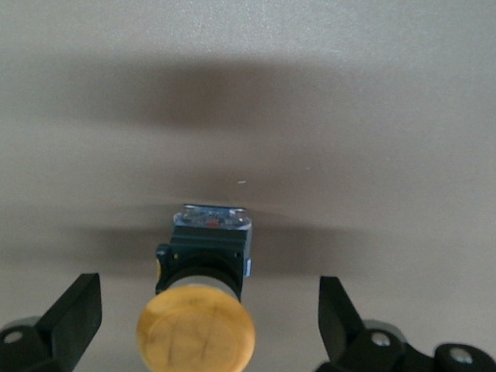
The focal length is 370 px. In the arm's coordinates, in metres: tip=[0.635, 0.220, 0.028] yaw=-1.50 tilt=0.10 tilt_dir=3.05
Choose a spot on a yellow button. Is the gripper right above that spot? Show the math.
Yellow button: at (197, 333)
Going straight down, the gripper lands at: (213, 285)
Error right in the picture ~ -0.002 m
Error up in the picture ~ 0.012 m, after correcting for the viewing angle (in raw pixels, the point is below the landing spot)
Picture right, in the arm's axes = (cos(yaw), sin(yaw)) = (cos(-1.50), sin(-1.50)) = (0.071, -0.997)
Picture up, in the arm's axes = (-sin(yaw), cos(yaw)) = (0.997, 0.071)
Move = error right * picture right + error up * picture up = -0.002 * (0.071, -0.997) + 0.012 * (0.997, 0.071) = (0.012, 0.003) m
Goal = tip + move = (0.635, 0.220) + (0.012, 0.003) = (0.647, 0.223) m
Length of the move = sqrt(0.012**2 + 0.003**2) = 0.012 m
Lined up (within 0.02 m)? 0.012 < 0.02, so yes
